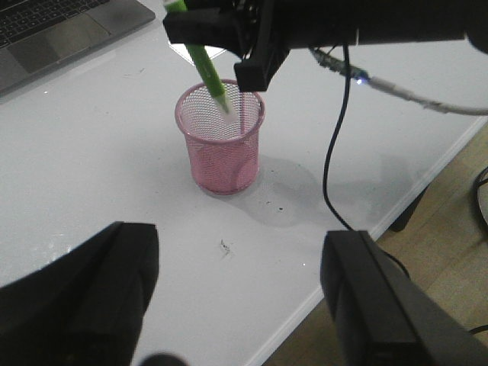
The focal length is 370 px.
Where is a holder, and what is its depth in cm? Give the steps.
Location: (219, 145)
Opposite edges: (184, 137), (258, 137)
Size in the image = 258 − 184 = 74 px
Actual size ≈ 7.4 cm
Distance = focal length × actual size ÷ size in the image = 370 × 7.4 ÷ 74 = 37.0 cm
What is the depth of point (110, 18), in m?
0.622
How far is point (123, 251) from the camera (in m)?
0.098
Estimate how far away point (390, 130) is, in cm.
48.0
